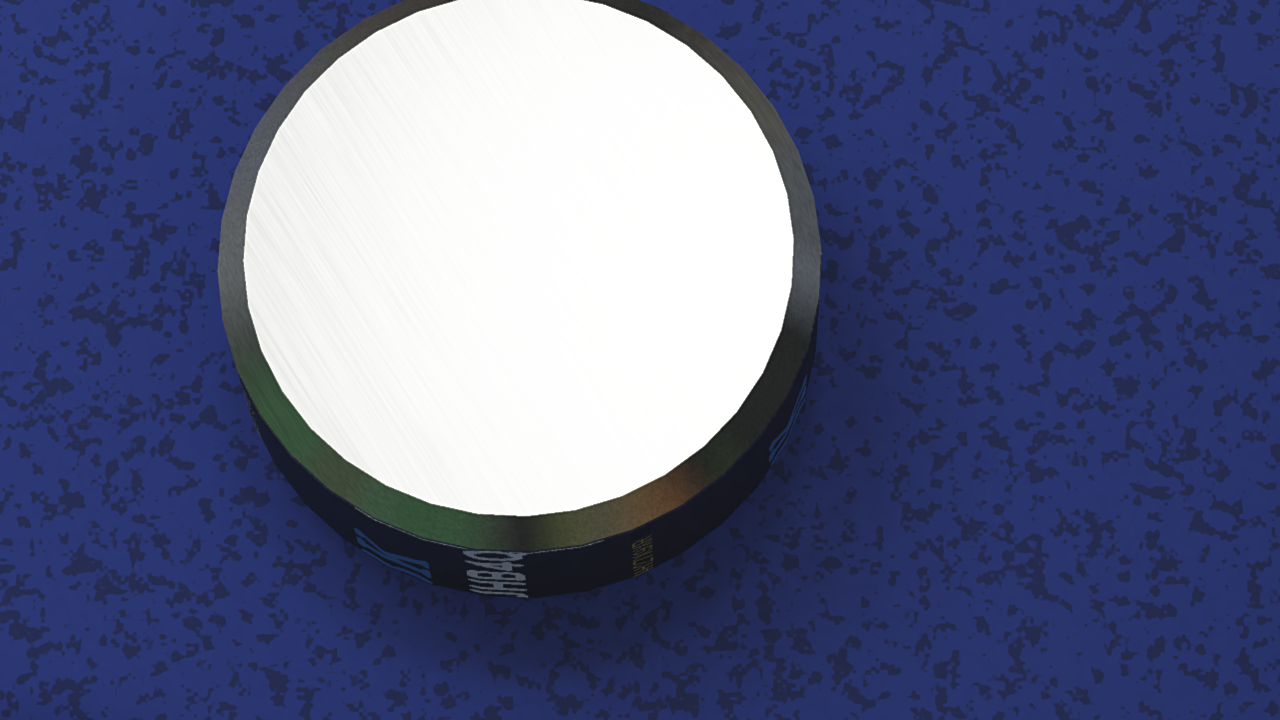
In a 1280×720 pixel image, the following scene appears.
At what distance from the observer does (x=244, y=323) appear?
70.0cm

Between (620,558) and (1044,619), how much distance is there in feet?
0.208

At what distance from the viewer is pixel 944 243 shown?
2.420ft

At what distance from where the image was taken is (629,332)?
69.8cm

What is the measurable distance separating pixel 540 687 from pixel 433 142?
0.080 metres

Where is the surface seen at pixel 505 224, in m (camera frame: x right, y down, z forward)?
(-0.019, -0.019, 0.703)

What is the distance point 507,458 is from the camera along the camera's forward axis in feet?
2.273

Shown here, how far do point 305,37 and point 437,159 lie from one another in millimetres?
52

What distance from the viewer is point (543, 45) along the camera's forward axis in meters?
0.710

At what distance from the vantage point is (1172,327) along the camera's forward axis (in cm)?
73.4

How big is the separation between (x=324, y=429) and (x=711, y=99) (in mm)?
72

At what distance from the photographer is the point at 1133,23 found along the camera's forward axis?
0.747 meters

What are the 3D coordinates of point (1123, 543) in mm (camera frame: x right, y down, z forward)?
(70, 27, 724)

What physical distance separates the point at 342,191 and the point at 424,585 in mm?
61

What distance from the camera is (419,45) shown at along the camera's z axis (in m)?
0.710

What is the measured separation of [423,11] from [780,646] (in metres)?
0.104

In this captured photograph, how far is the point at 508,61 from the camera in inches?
27.93

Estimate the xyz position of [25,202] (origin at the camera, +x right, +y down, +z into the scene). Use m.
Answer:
(-0.091, -0.023, 0.741)
